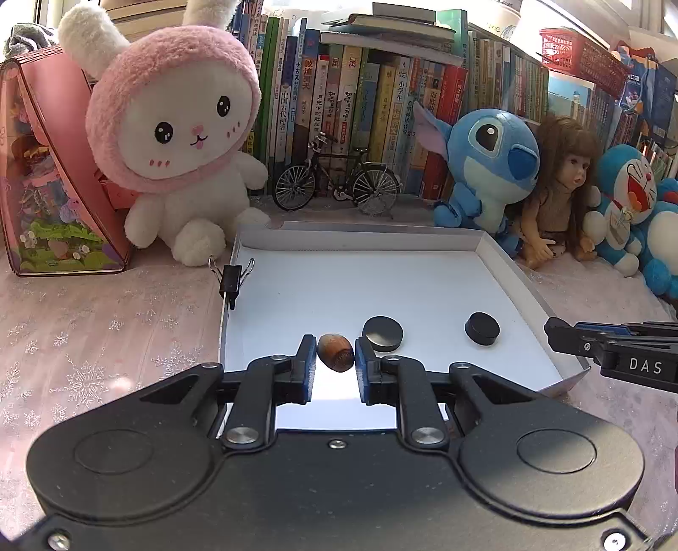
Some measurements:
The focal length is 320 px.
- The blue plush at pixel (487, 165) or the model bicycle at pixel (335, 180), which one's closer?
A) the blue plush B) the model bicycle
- A
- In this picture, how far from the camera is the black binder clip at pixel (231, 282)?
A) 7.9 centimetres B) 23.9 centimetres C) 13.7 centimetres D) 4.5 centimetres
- B
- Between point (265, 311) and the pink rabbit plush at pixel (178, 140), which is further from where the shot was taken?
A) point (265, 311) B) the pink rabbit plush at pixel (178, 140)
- A
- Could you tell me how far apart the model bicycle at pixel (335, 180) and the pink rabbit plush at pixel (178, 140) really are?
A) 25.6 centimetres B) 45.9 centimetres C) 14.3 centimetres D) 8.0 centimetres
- A
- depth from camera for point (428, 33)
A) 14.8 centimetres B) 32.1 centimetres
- B
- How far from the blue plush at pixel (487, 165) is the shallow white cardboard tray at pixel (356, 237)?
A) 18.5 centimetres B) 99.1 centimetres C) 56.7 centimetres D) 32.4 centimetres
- A
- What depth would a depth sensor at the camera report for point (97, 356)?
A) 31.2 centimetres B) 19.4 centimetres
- B
